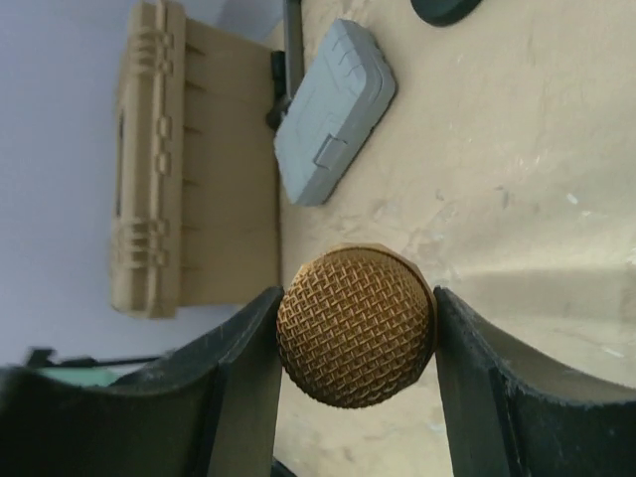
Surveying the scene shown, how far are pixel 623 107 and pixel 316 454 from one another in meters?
0.525

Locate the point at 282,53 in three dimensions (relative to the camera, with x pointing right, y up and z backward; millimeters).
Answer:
(-54, 290, -688)

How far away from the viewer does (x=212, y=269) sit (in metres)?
0.600

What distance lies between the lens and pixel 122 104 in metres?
0.681

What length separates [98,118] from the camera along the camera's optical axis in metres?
0.833

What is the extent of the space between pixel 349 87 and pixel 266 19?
0.414 metres

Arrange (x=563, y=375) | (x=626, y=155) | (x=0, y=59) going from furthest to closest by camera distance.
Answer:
(x=0, y=59), (x=626, y=155), (x=563, y=375)

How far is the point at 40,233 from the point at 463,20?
0.748 m

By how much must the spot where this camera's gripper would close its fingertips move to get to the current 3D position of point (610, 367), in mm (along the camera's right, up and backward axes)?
(161, -49, -92)

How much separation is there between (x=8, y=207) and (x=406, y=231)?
68.8 centimetres

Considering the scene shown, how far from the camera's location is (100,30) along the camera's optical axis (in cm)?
84.1

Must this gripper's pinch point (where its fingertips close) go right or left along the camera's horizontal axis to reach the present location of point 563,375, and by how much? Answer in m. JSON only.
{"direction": "right", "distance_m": 0.029}

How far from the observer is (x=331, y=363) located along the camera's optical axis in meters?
0.119

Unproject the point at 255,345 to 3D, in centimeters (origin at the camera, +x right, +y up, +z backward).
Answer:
(-1.3, -2.3, -9.4)

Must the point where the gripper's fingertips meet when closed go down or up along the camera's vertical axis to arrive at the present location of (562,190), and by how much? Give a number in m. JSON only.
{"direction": "up", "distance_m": 0.061}

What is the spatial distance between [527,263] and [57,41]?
878 mm

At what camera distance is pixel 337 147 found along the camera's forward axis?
473mm

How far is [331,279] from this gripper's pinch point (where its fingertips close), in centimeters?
3.1

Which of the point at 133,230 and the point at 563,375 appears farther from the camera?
the point at 133,230

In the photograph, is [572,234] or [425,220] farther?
[425,220]

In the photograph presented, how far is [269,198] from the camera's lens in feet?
2.187

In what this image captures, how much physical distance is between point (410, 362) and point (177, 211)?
1.655ft

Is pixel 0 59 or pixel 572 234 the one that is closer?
pixel 572 234

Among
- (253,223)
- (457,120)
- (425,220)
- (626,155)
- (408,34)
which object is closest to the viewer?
(626,155)

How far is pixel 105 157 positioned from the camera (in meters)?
0.834

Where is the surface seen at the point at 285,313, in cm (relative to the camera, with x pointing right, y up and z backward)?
(-0.8, -2.0, -11.5)

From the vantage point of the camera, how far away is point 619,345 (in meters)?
0.235
